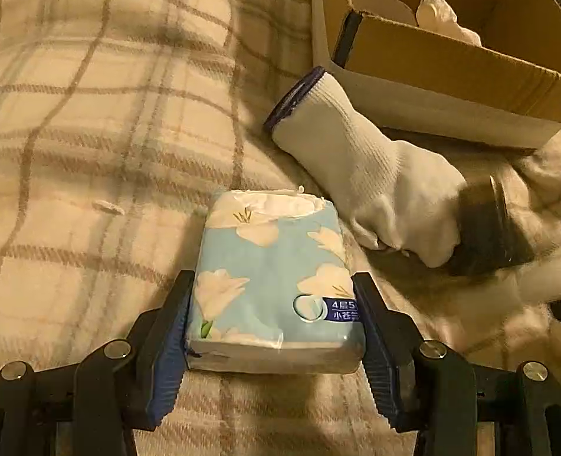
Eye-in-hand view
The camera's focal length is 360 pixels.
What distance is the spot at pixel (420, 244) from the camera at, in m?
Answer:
0.190 metres.
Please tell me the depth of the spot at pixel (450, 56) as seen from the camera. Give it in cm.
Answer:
17.2 centimetres.
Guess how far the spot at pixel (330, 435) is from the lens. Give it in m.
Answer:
0.106 metres.
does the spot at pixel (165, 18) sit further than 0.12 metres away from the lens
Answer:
Yes.
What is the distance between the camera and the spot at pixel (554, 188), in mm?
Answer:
236 millimetres.
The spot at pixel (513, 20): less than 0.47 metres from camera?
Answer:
Yes.
